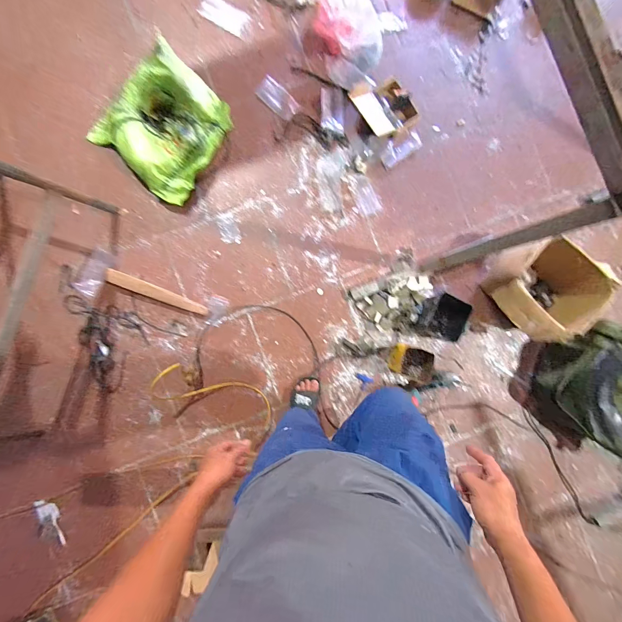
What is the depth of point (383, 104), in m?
1.20
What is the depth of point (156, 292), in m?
1.21
